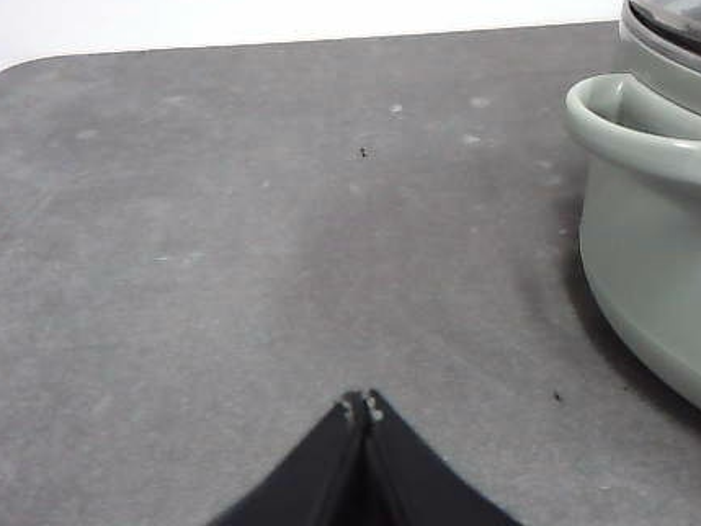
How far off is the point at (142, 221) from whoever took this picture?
about 44.3 cm
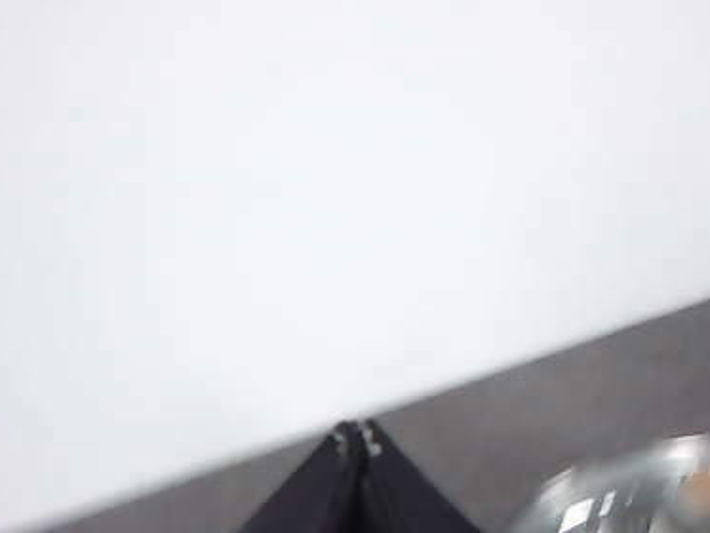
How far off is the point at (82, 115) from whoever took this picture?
about 73.0 cm
